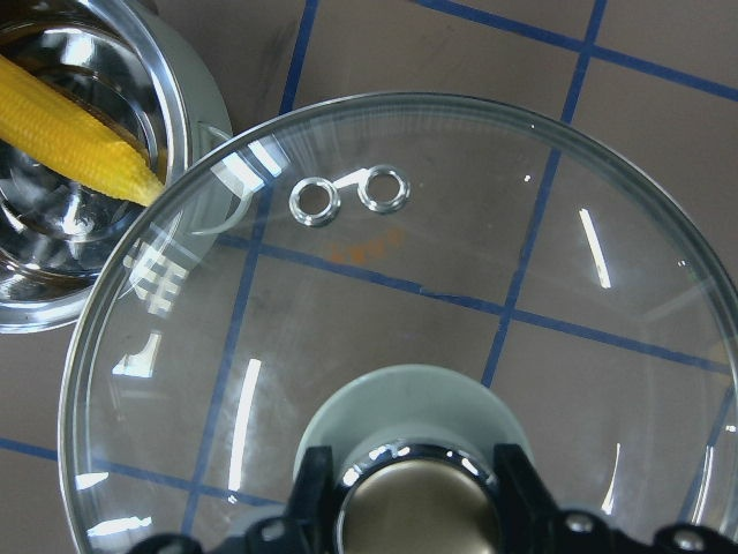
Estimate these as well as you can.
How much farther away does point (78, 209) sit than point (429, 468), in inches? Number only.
11.5

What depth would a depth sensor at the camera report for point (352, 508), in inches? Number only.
5.1

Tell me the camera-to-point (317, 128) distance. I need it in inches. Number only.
7.5

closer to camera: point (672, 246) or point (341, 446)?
point (341, 446)

